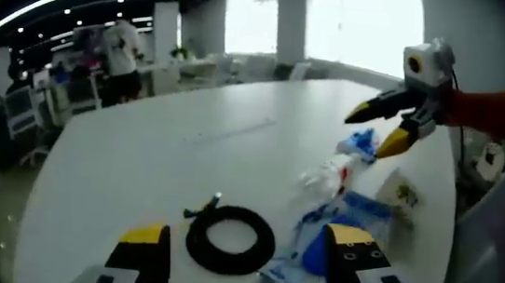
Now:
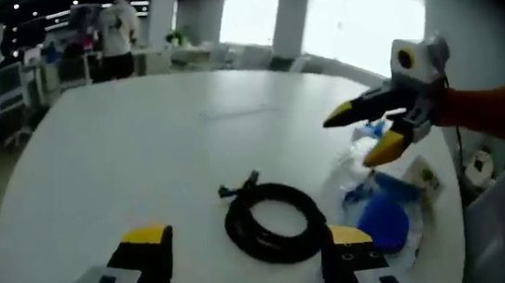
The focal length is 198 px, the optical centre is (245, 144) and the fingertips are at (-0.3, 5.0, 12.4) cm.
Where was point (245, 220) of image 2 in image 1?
[200, 239]
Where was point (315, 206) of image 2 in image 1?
[267, 226]
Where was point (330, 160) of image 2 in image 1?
[300, 179]
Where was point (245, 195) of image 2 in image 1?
[204, 216]
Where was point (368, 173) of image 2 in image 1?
[336, 192]
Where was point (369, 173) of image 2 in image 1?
[337, 192]
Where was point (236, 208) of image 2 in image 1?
[194, 228]
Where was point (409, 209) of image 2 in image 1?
[377, 229]
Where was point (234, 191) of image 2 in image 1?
[195, 213]
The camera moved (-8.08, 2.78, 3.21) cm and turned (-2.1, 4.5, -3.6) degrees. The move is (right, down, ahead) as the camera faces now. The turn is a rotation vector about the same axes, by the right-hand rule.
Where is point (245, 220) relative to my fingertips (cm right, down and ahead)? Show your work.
Match in image 1: (200, 239)
Lens distortion: too large to triangulate
Estimated depth ≈ 18.8 cm
Right of the camera ≈ -0.1 cm
Down from the camera ≈ 7.6 cm
From the fingertips = (right, down, depth) - fingertips = (-0.1, 7.6, 18.8) - (-0.3, 5.0, 12.4) = (0.2, 2.6, 6.4) cm
Between the fingers? no
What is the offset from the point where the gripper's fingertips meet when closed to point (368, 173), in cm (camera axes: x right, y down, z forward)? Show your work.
Match in image 1: (336, 192)
Lens distortion: too large to triangulate
Estimated depth ≈ 27.9 cm
Right of the camera ≈ 20.3 cm
Down from the camera ≈ 4.8 cm
From the fingertips = (right, down, depth) - fingertips = (20.3, 4.8, 27.9) - (-0.3, 5.0, 12.4) = (20.6, -0.2, 15.5) cm
Between the fingers? no
